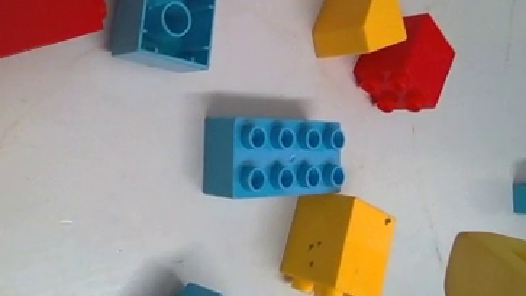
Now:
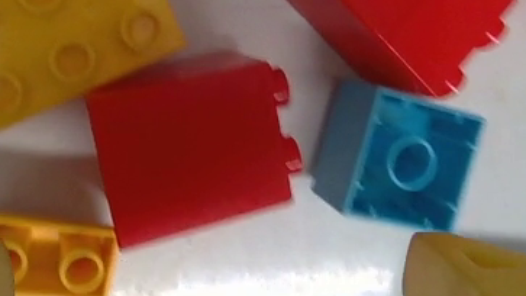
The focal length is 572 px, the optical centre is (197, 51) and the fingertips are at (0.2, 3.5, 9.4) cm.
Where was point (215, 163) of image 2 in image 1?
[48, 1]
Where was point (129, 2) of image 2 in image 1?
out of view
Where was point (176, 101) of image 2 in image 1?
out of view
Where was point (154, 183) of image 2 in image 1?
[6, 11]
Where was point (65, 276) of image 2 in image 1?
out of view
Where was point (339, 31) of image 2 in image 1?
out of view
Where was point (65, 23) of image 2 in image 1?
out of view
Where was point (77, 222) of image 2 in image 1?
out of view
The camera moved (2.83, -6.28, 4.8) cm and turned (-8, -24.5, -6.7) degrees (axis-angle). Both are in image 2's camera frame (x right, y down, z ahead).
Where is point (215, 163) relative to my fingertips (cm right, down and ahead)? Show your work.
In image 1: (48, 1)
Lens distortion: small
Without the rotation = (48, 1) rotated by (8, 24.5, 6.7) degrees = (308, -83)
Parallax in y = -83 − 163 = -246 px
Pixels from centre = -83 − 51 = -134 px
Depth = (focal length × move down − pixels from centre × move ahead) ÷ parallax = (572 × (-6.28) − (-134) × 4.8) ÷ (-246) = (-3592.16 − (-643.2)) ÷ (-246) = -2948.96 ÷ (-246) = 12.0 cm
Right of the camera = (x − centre x) × depth ÷ focal length = (215 − 197) × 12.0 ÷ 572 = 0.4 cm
Down from the camera = (y − centre y) × depth ÷ focal length = (163 − 51) × 12.0 ÷ 572 = 2.3 cm
Offset = (right, down, depth) − fingertips = (0.4, 2.3, 12.0) − (0.2, 3.5, 9.4) = (0.2, -1.2, 2.6) cm
Would the fingertips close on that exact spot? no
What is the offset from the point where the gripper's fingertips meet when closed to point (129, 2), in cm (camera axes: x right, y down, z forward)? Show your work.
In image 1: out of view, so can't triangulate
Estimated depth ≈ 12.3 cm
Right of the camera = (x − centre x) × depth ÷ focal length = (129 − 197) × 12.3 ÷ 572 = -1.5 cm
Down from the camera = (y − centre y) × depth ÷ focal length = (2 − 51) × 12.3 ÷ 572 = -1.1 cm
Offset = (right, down, depth) − fingertips = (-1.5, -1.1, 12.3) − (0.2, 3.5, 9.4) = (-1.7, -4.6, 2.9) cm
Would the fingertips close on that exact spot? no
